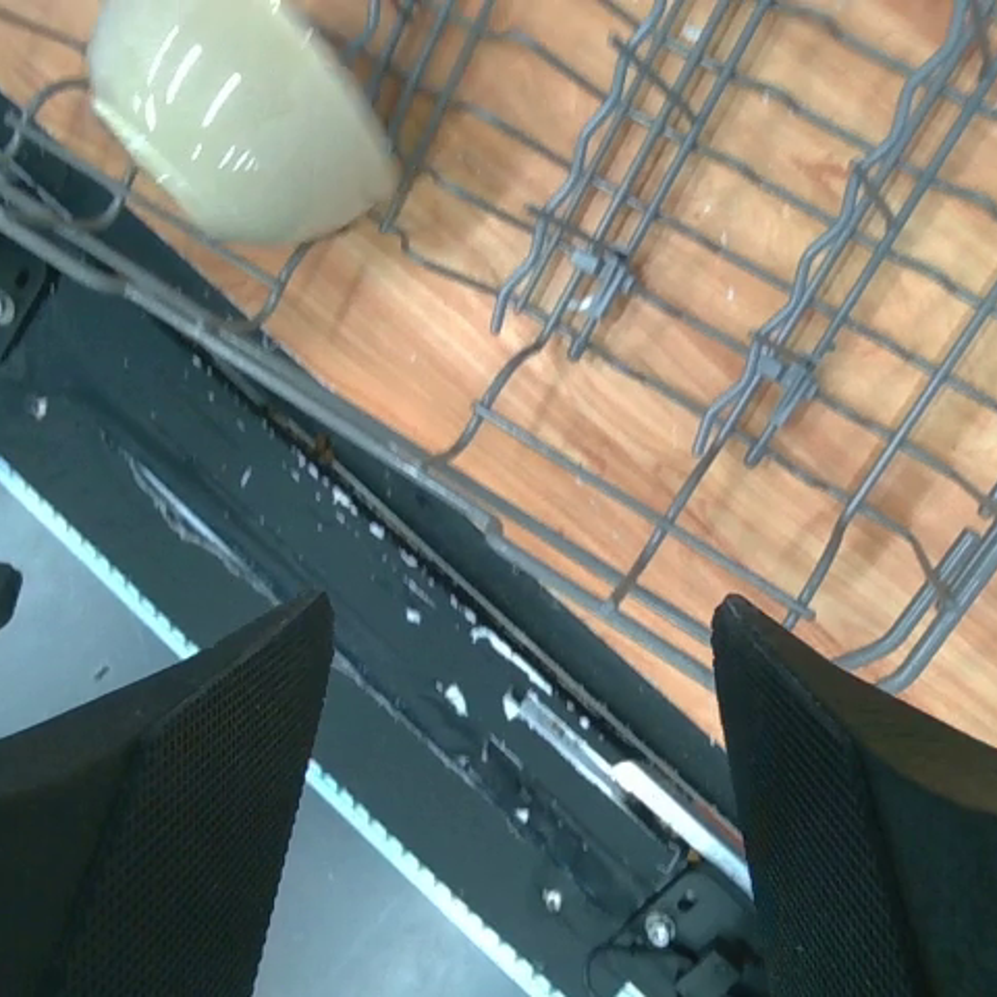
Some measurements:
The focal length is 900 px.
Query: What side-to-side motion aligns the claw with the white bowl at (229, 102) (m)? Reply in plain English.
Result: The sideways correction needed to align the end effector with the white bowl at (229, 102) is 0.10 m left.
